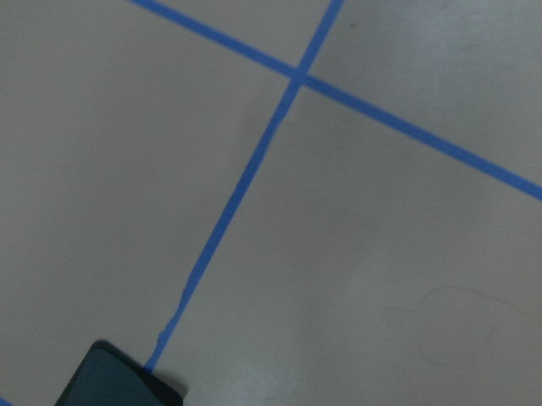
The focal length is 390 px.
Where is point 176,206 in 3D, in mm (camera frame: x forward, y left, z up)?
(344, 83, -5)

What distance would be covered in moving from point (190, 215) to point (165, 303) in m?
0.082

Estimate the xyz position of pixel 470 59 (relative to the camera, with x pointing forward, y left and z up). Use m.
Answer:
(0.312, -0.159, 0.114)

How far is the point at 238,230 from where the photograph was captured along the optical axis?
0.338m

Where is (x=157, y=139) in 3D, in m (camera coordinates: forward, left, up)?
(0.344, 0.100, 0.055)

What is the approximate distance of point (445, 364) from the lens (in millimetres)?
320

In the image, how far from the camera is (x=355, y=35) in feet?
1.058

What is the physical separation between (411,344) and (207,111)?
10.29 inches

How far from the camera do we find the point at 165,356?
0.349m

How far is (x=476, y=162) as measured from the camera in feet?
1.026

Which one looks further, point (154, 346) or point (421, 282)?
point (154, 346)

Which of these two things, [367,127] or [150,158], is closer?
[367,127]

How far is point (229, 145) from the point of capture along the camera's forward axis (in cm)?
33.7

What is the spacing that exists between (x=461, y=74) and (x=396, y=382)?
0.258 metres

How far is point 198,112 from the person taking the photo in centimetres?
33.9

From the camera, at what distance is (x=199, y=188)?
341 millimetres

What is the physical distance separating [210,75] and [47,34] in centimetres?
15.7

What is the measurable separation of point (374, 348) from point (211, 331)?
140 mm

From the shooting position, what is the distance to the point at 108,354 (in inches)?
13.74

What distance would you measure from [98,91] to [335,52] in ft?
0.691
